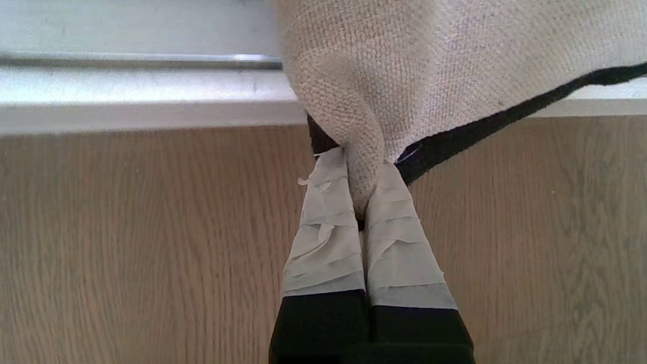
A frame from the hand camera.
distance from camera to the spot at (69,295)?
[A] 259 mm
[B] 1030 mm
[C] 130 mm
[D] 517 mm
[A] 259 mm
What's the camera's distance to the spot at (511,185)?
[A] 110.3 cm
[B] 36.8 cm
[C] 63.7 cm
[B] 36.8 cm
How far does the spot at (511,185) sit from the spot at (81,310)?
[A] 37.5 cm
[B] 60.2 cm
[A] 37.5 cm
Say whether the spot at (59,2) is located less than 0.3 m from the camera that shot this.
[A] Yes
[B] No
[A] Yes
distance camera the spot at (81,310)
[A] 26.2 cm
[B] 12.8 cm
[A] 26.2 cm
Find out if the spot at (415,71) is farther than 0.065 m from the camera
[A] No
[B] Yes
[B] Yes
